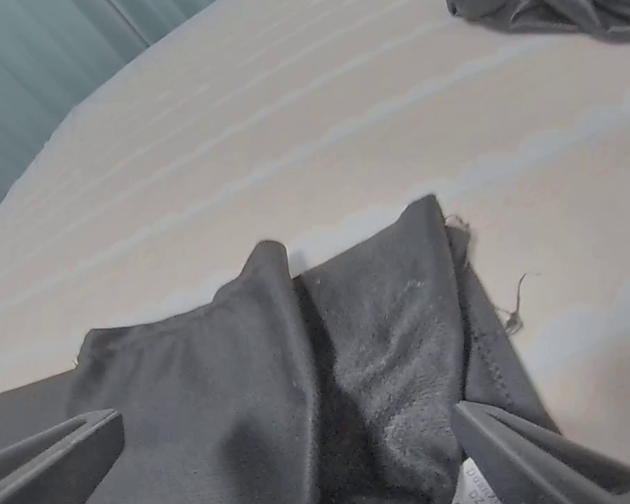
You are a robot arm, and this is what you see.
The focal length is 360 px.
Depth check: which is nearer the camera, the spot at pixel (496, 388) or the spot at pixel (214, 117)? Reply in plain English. Between the spot at pixel (496, 388) and the spot at pixel (214, 117), the one more in the foreground is the spot at pixel (496, 388).
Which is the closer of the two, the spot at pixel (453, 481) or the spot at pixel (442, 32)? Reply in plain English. Between the spot at pixel (453, 481) and the spot at pixel (442, 32), the one closer to the camera is the spot at pixel (453, 481).
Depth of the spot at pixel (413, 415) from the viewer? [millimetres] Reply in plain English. The scene depth at the spot at pixel (413, 415) is 101 mm.
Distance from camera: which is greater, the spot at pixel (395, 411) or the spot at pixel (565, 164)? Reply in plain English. Of the spot at pixel (395, 411) and the spot at pixel (565, 164), the more remote from the camera is the spot at pixel (565, 164).
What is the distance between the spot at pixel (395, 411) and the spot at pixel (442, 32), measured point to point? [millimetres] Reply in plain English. The distance from the spot at pixel (395, 411) to the spot at pixel (442, 32) is 246 mm.
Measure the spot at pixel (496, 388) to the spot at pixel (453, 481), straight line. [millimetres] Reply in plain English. As the crow flies, the spot at pixel (496, 388) to the spot at pixel (453, 481) is 29 mm.
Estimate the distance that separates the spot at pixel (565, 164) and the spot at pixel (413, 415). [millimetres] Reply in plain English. A straight line from the spot at pixel (565, 164) to the spot at pixel (413, 415) would be 114 mm long.
